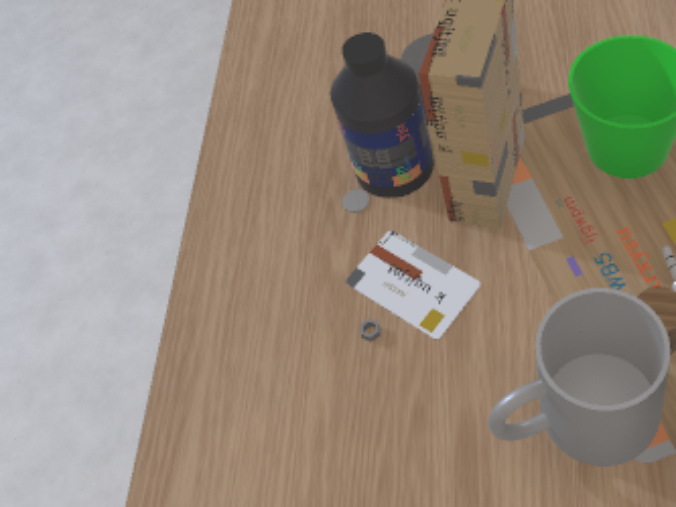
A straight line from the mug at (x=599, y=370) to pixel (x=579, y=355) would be 1.6 cm long.
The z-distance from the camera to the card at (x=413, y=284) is 68.1 cm.
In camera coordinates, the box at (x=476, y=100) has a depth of 57.0 cm.
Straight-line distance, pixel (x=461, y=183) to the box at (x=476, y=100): 9.5 cm.
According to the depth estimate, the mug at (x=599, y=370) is 61.2 cm from the camera.
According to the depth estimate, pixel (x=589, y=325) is 58.5 cm from the camera.
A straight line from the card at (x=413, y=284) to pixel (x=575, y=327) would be 13.8 cm long.
